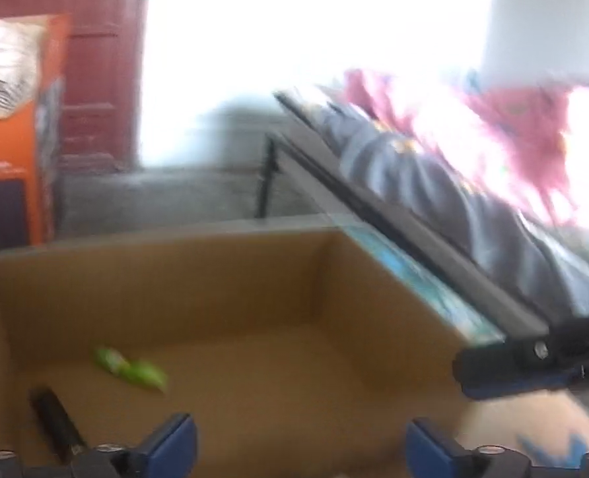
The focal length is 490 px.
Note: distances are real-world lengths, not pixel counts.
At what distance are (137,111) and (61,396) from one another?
5.835ft

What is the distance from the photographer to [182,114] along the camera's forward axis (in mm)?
2007

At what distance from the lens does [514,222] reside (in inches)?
25.49

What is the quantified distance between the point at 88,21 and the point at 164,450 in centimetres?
197.1

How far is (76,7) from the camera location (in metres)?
1.63

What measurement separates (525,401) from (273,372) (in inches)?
9.52

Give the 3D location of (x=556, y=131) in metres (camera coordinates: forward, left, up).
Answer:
(0.819, -0.482, 0.215)

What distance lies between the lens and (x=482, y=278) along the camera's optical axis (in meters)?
0.63

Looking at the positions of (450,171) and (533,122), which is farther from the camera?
(533,122)

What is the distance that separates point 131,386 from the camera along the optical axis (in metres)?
0.36

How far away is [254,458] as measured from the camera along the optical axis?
318mm

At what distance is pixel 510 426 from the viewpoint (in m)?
0.38

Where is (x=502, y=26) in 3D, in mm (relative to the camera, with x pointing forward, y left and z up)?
(2289, -1074, 1161)

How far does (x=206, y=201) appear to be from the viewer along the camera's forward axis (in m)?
1.86

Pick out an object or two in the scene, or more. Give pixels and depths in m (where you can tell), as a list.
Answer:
- black cylinder (57, 419): 0.298 m
- red door (63, 6)

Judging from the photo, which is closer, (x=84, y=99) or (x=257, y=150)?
(x=84, y=99)

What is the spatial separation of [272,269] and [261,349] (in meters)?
0.07

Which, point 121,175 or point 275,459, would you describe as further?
point 121,175
